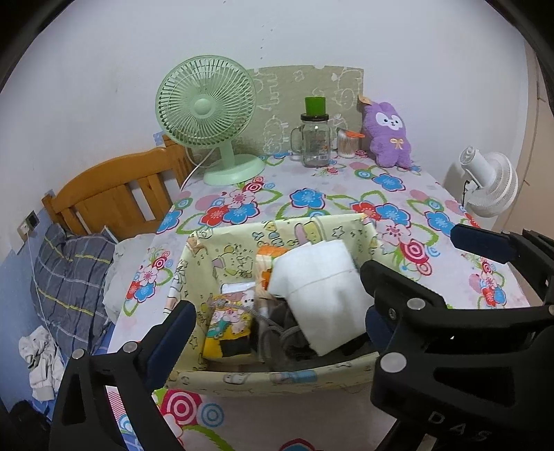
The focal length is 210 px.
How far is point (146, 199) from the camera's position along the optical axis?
2.212 feet

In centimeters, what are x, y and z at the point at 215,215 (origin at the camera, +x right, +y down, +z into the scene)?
(-12.7, -5.3, 40.9)

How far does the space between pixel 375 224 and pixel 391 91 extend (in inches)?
19.97

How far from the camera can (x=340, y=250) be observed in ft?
0.601

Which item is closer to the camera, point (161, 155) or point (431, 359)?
point (431, 359)

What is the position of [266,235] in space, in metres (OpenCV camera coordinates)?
(-0.014, -0.008, 0.219)

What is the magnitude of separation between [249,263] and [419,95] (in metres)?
0.762

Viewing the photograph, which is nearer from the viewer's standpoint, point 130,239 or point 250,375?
point 250,375

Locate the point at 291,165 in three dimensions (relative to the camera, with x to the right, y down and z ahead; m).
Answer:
(0.033, -0.207, 0.549)

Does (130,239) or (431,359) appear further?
(130,239)

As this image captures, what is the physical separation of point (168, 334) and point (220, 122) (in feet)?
1.338

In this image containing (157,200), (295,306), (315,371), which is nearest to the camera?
(315,371)

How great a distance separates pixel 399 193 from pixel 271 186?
0.291m

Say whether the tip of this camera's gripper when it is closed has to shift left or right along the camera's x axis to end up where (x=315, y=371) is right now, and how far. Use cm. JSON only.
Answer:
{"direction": "right", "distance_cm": 2.2}

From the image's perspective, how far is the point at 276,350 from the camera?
0.187 m

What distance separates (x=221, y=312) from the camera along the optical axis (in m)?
0.198

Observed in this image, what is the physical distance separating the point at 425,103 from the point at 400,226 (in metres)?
0.556

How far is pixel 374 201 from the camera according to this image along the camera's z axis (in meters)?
0.397

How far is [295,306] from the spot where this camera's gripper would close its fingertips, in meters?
0.031

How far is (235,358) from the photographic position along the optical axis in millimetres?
167

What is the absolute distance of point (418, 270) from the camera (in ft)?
0.862

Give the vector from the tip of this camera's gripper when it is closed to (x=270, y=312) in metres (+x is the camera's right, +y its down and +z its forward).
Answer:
(-0.008, 0.032, 0.065)

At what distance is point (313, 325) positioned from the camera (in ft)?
0.479

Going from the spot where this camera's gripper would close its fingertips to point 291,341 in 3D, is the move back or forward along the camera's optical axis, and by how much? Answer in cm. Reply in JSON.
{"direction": "forward", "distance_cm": 3.4}

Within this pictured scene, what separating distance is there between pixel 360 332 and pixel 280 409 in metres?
0.113

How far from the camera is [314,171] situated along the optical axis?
1.685 feet

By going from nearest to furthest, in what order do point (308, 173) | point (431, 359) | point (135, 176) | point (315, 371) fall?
point (431, 359) < point (315, 371) < point (308, 173) < point (135, 176)
